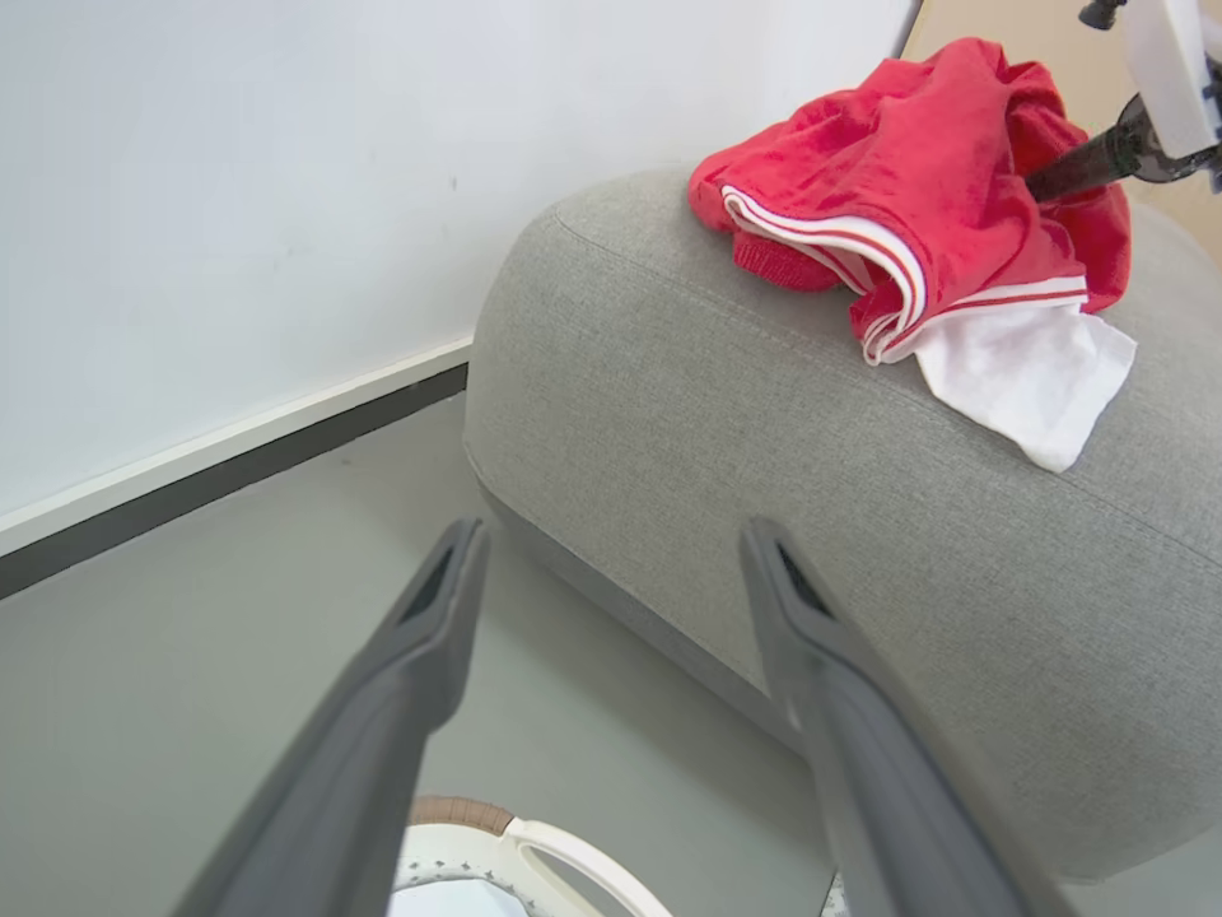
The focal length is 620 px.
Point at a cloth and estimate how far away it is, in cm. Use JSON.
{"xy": [868, 199], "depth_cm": 28.3}
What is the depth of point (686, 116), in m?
0.873
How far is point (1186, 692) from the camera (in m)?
0.284
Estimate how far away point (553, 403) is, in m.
0.429
